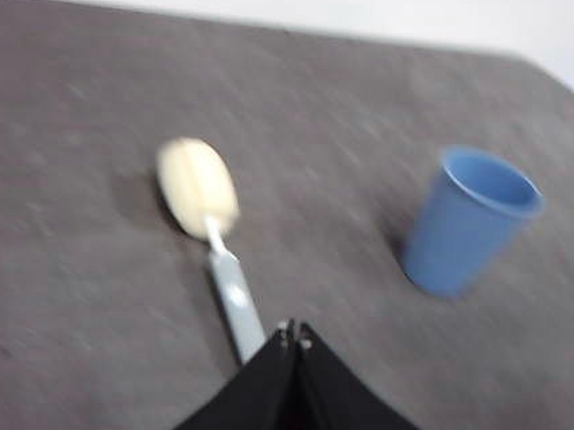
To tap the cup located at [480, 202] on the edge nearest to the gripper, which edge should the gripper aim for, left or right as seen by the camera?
Left
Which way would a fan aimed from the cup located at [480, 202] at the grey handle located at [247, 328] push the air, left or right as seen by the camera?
Left
